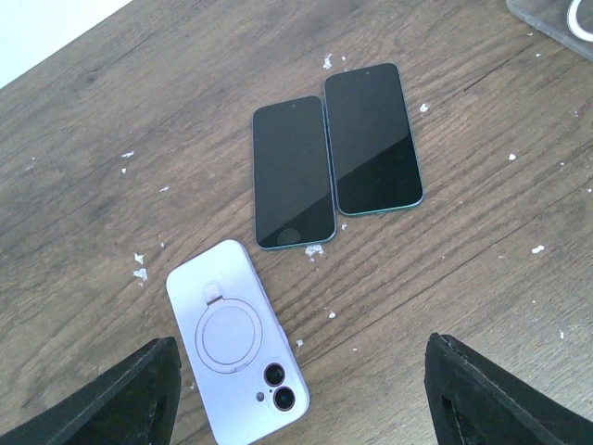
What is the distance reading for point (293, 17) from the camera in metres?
0.405

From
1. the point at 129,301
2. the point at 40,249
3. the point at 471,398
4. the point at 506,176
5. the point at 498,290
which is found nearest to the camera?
the point at 471,398

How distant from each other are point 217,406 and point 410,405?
13.9cm

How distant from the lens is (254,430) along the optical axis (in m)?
0.256

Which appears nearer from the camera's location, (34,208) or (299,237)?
(299,237)

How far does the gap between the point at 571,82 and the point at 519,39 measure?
2.44 inches

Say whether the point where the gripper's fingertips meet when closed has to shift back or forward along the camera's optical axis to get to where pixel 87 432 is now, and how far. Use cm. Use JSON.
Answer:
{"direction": "back", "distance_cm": 3.9}

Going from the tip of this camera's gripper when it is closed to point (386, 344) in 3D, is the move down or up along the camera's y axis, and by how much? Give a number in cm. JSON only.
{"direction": "down", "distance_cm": 5.3}

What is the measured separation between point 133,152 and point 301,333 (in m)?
0.267

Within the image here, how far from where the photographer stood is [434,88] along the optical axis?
1.085 ft

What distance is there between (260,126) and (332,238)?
0.135 metres

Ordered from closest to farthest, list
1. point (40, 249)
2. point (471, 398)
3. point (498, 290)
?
point (471, 398) < point (498, 290) < point (40, 249)

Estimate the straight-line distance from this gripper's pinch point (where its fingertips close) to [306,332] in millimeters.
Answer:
194

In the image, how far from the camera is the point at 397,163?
305mm

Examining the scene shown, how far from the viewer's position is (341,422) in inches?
10.06

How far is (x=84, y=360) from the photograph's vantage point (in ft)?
1.047

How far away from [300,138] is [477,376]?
290mm

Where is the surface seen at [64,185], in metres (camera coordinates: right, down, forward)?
(-0.262, -0.044, 0.399)

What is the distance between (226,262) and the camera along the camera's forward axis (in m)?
0.306

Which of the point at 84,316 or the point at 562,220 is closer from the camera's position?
the point at 562,220

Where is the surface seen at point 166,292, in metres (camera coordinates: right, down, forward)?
(-0.120, 0.060, 0.323)

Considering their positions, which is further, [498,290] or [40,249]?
[40,249]

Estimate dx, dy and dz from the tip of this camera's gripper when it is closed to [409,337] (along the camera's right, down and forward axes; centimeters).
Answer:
(7.9, 4.7, 16.9)

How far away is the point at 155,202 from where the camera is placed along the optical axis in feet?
1.185

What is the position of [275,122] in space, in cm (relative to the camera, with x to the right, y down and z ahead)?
(-2.4, -9.8, 34.7)

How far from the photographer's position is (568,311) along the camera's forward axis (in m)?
0.246

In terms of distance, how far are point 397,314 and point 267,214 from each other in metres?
0.135
